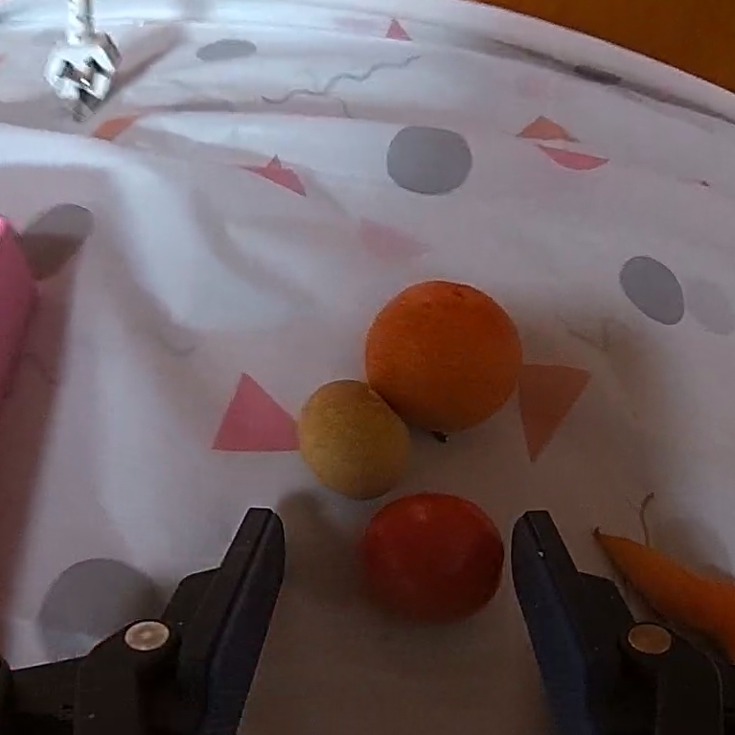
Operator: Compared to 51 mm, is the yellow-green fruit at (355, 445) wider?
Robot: Nope.
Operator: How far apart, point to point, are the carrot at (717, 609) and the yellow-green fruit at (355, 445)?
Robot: 101 mm.
